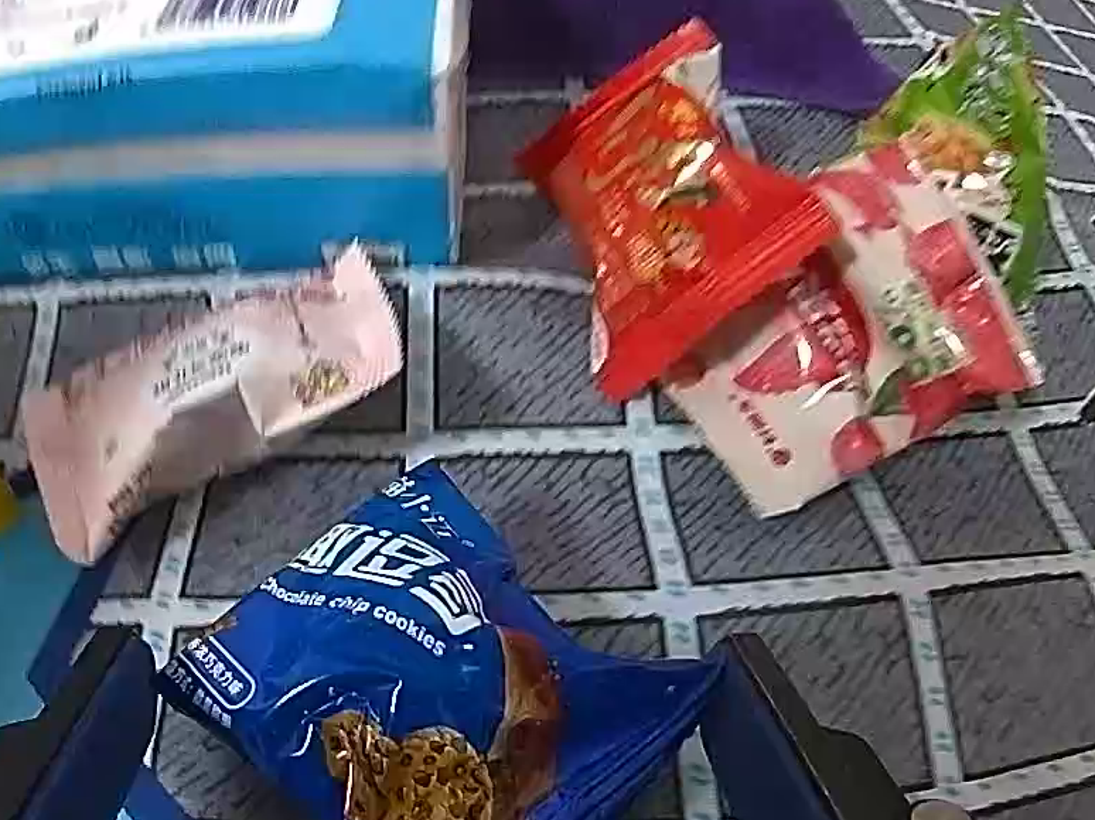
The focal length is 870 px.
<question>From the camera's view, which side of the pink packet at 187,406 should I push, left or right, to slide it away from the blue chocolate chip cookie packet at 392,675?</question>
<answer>Right.</answer>
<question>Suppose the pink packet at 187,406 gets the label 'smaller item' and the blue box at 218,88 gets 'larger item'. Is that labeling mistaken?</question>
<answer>No.</answer>
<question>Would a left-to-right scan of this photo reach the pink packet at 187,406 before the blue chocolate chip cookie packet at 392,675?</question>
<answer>Yes.</answer>
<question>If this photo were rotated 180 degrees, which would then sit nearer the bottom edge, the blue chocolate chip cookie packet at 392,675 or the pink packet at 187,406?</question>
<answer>The pink packet.</answer>
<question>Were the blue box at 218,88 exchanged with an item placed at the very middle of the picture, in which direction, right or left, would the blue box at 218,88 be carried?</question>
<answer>Right.</answer>
